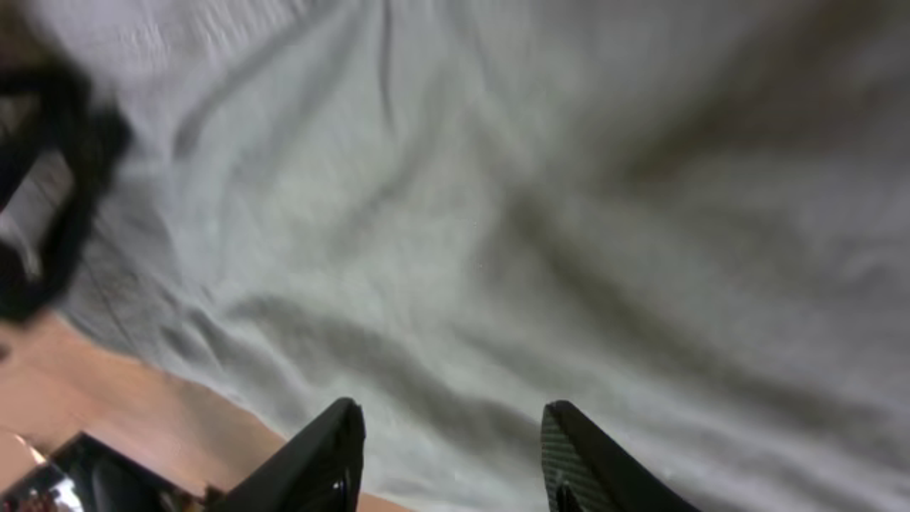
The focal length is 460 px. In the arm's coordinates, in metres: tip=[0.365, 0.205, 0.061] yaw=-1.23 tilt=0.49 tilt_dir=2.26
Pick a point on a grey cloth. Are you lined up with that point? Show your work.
Grey cloth: pixel (478, 208)
Where the gripper would land: (551, 254)
Error right in the image: about -0.026 m
Error up in the image: about 0.010 m
Image right, in the arm's axes = (cos(yaw), sin(yaw)) = (cos(-1.23), sin(-1.23)) = (0.334, -0.942)
Image up, in the arm's axes = (-sin(yaw), cos(yaw)) = (0.942, 0.334)
Move = error right * image right + error up * image up = -0.026 * (0.334, -0.942) + 0.010 * (0.942, 0.334) = (0.001, 0.028) m
Goal = tip + move = (0.365, 0.205) + (0.001, 0.028) = (0.366, 0.233) m
Distance to move = sqrt(0.001^2 + 0.028^2) = 0.028 m
Lined up (within 0.02 m)? 0.028 >= 0.02, so no
